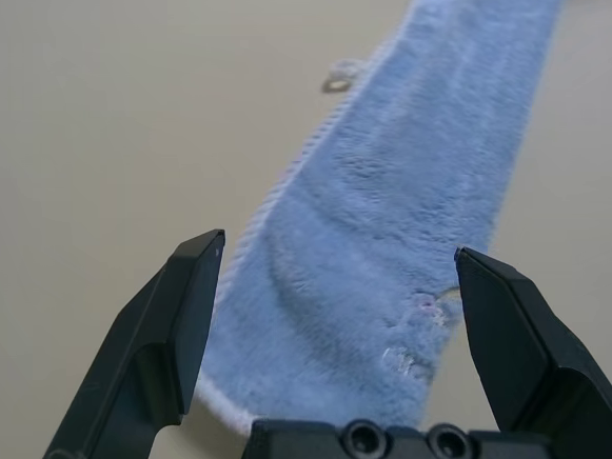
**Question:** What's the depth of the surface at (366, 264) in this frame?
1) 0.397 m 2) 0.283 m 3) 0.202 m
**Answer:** 3

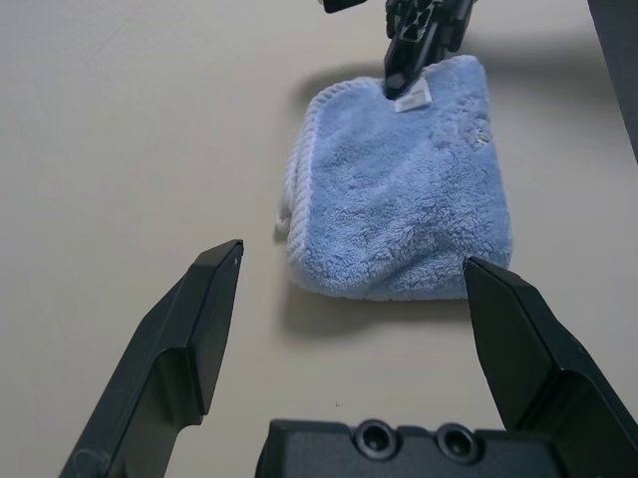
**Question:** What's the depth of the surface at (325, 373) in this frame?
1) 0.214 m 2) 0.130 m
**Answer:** 1

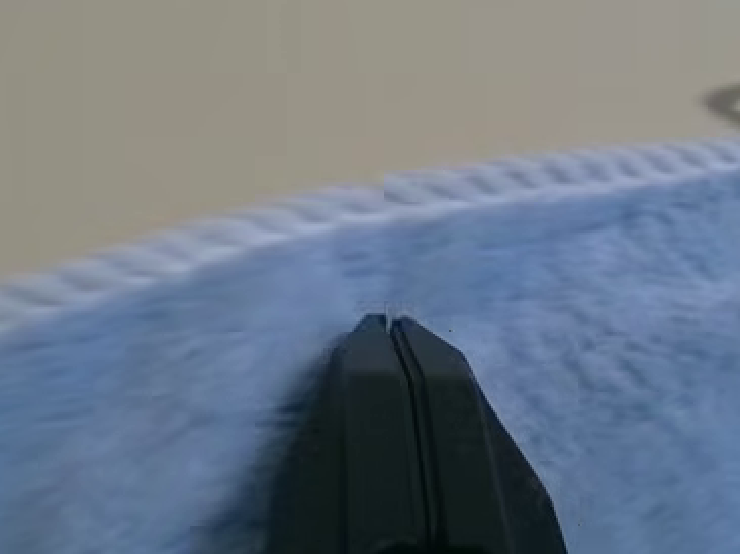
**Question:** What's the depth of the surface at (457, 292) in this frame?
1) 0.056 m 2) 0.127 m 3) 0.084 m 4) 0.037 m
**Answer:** 2

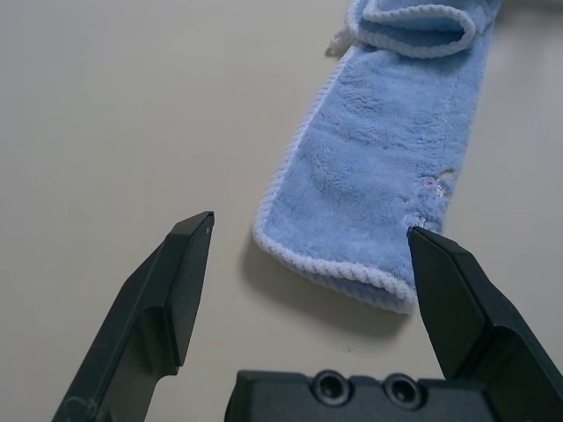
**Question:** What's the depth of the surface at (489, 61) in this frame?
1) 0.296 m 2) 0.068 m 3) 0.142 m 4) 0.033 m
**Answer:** 1

